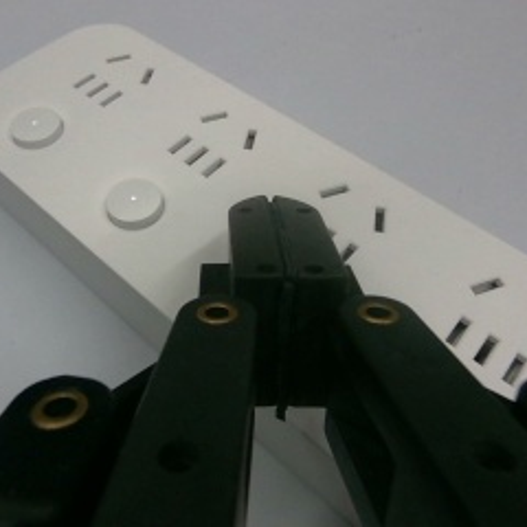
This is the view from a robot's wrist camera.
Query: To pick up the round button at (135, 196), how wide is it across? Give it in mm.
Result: 14 millimetres
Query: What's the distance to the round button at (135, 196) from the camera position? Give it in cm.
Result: 12.2 centimetres
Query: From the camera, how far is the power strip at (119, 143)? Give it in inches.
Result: 5.3 inches
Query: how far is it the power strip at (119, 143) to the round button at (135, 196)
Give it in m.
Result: 0.022 metres
